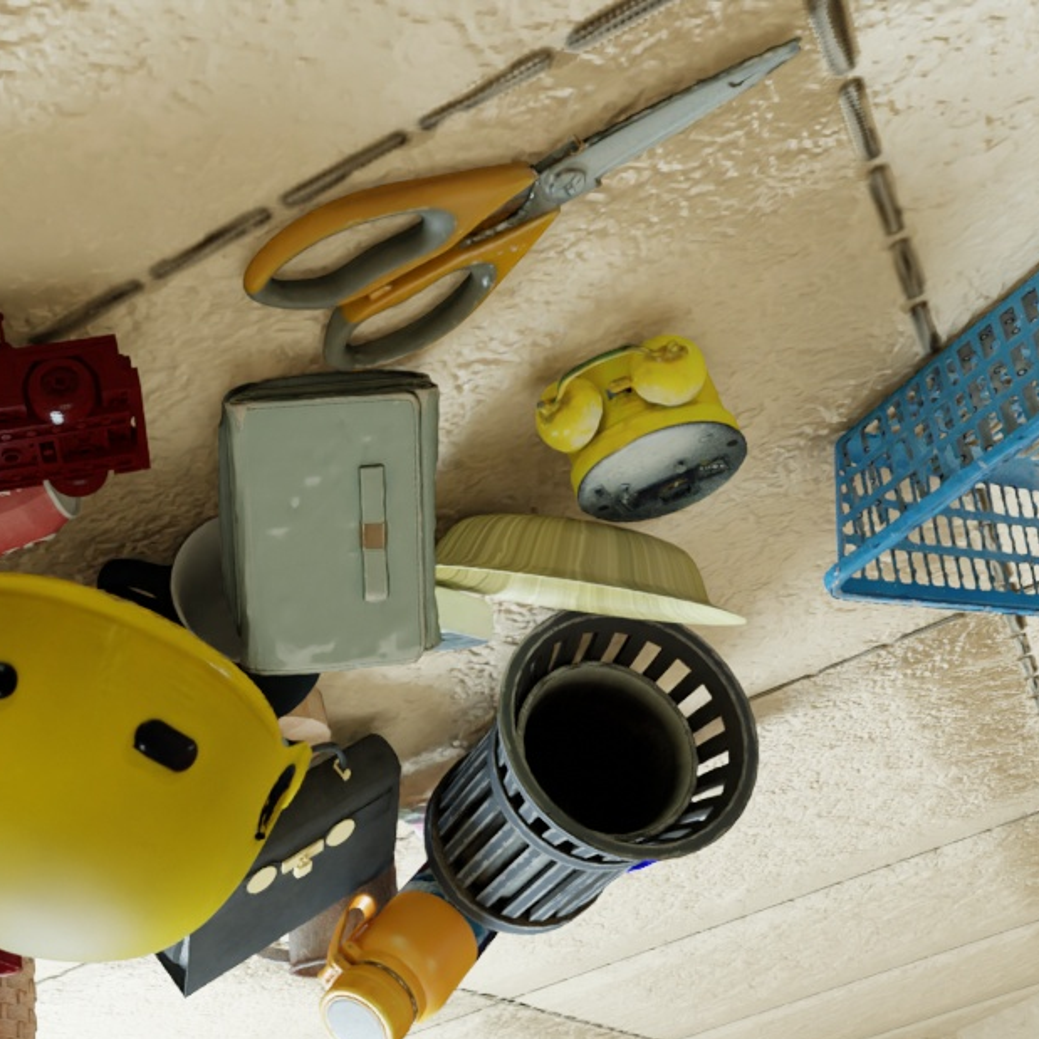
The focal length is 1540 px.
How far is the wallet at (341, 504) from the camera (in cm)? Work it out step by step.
Opposite edges: (328, 372), (328, 672)
True span across the view: about 13.3 cm
Span in the image = 672 - 372 = 300 px
Depth = focal length * true span / span in the image = 1540 * 13.3 / 300 = 68.3 cm
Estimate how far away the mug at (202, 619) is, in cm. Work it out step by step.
Opposite edges: (109, 559), (305, 703)
True span across the view: about 12.2 cm
Span in the image = sqrt((305 - 109)^2 + (703 - 559)^2) = 243 px
Depth = focal length * true span / span in the image = 1540 * 12.2 / 243 = 77.3 cm
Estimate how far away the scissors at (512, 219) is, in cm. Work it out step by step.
Opposite edges: (265, 244), (787, 60)
True span across the view: about 20.9 cm
Span in the image = sqrt((787 - 265)^2 + (244 - 60)^2) = 553 px
Depth = focal length * true span / span in the image = 1540 * 20.9 / 553 = 58.2 cm
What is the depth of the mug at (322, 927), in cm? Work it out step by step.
Opposite edges: (262, 956), (394, 866)
True span across the view: about 12.3 cm
Span in the image = sqrt((394 - 262)^2 + (956 - 866)^2) = 160 px
Depth = focal length * true span / span in the image = 1540 * 12.3 / 160 = 118.4 cm
